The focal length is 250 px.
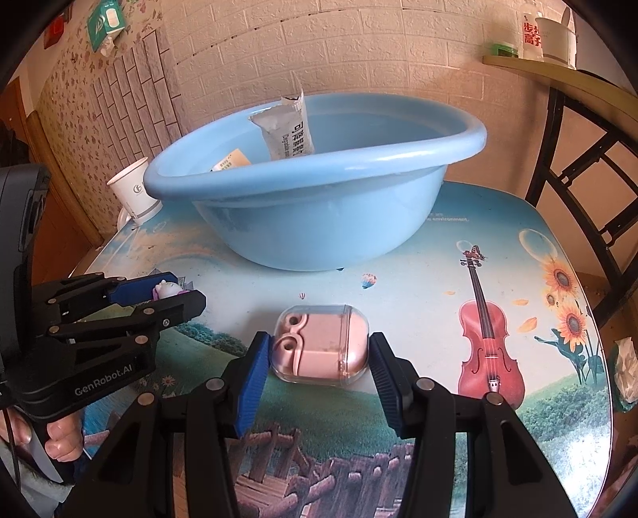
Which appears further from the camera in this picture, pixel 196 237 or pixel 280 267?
pixel 196 237

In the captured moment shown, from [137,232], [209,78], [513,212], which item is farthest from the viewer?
[209,78]

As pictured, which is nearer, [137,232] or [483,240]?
[483,240]

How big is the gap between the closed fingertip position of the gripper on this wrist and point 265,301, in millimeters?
52

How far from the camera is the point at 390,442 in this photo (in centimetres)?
9.3

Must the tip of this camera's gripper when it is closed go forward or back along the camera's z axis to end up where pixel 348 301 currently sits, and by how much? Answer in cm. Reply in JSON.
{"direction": "forward", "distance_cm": 2.4}

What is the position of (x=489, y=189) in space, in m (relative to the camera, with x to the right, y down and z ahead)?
(0.206, -0.102, 0.231)

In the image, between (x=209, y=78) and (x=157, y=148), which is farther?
(x=157, y=148)

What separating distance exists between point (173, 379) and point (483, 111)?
76.3cm

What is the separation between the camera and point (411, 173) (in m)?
0.099

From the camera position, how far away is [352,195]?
0.101 metres

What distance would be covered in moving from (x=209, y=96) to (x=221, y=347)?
79.5 cm

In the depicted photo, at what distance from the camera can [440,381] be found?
4.30 inches

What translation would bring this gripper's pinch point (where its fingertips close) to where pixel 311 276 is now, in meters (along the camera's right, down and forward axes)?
(-0.007, -0.035, 0.042)

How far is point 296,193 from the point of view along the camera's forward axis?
94mm

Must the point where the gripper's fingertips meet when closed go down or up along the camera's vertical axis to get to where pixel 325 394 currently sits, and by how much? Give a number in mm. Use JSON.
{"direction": "down", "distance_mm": 26}

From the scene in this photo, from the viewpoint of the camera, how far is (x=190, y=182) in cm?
8.2

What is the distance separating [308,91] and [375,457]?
720mm

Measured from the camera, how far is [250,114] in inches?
9.10

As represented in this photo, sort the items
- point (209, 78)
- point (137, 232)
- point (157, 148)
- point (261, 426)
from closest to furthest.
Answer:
point (261, 426) < point (137, 232) < point (209, 78) < point (157, 148)

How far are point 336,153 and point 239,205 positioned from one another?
0.054 metres

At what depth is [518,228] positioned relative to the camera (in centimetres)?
18.0

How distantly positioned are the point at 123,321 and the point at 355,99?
303 mm

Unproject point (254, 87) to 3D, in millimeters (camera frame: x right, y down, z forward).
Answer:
(-186, -533, 530)

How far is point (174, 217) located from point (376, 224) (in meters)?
0.272

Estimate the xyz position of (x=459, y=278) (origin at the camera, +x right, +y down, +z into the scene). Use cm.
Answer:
(9.9, 0.4, 15.3)

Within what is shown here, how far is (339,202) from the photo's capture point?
10.3 cm
